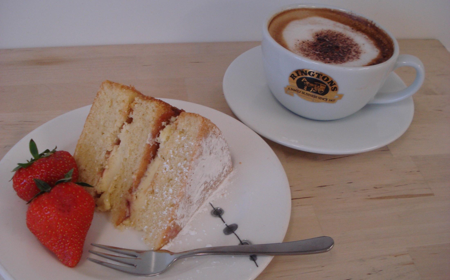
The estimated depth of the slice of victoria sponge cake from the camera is 32.7cm.
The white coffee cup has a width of 11.9cm.
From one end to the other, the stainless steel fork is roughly 14.5cm.
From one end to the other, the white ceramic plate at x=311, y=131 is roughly 14.7cm.
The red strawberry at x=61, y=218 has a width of 3.9cm.
